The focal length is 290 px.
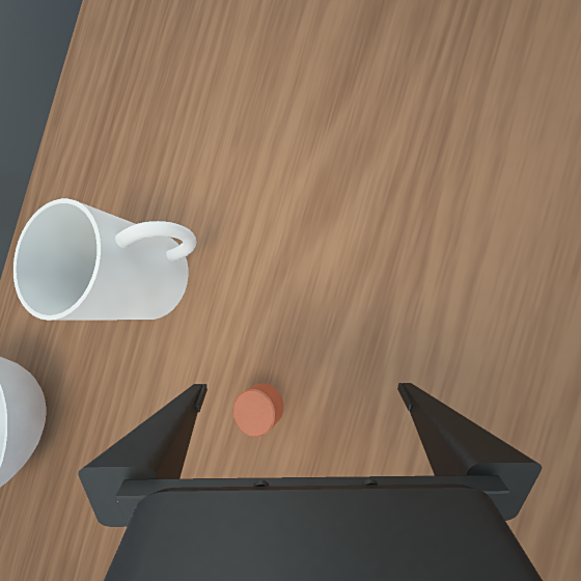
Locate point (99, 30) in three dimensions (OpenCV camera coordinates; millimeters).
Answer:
(-218, -297, 327)

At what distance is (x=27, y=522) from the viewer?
289 mm

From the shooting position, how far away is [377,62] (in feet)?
0.73

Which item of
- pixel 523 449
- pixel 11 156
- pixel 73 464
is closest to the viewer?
pixel 523 449

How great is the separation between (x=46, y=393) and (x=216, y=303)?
22.0 cm

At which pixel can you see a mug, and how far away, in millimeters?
(118, 272), 191 millimeters

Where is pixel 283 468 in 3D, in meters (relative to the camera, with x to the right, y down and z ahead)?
(-0.005, 0.134, 0.216)

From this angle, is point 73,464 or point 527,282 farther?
point 73,464

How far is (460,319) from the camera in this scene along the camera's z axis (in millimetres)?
190

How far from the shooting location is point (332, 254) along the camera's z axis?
22.0cm

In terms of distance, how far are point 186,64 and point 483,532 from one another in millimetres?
385

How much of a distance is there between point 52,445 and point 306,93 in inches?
16.23

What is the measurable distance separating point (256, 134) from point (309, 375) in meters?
0.21

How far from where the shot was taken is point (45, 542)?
0.28 meters

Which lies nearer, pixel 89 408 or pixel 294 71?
pixel 294 71

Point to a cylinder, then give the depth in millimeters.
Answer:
(258, 410), 204 millimeters

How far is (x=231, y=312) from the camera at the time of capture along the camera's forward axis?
9.51 inches

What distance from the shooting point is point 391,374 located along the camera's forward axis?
199mm

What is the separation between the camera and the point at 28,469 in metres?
0.30
